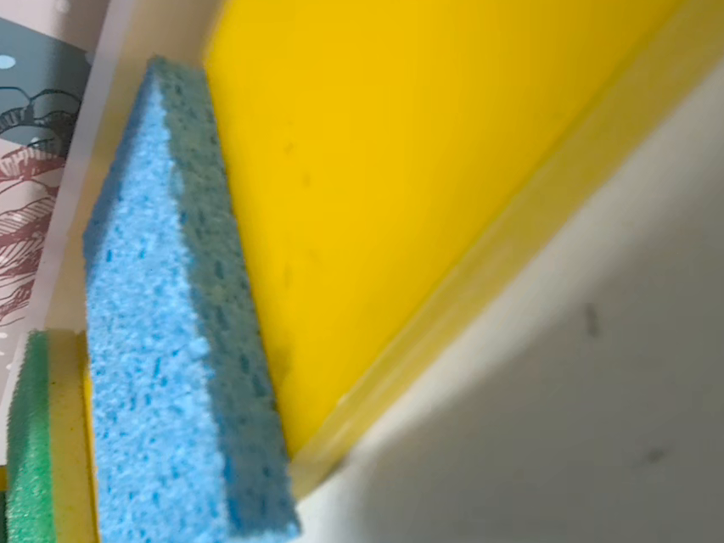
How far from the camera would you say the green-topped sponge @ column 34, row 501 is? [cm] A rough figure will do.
around 20 centimetres
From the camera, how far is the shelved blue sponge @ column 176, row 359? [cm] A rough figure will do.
around 11 centimetres
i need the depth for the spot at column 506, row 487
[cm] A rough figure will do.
around 8 centimetres
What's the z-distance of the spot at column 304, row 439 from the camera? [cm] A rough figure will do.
around 10 centimetres
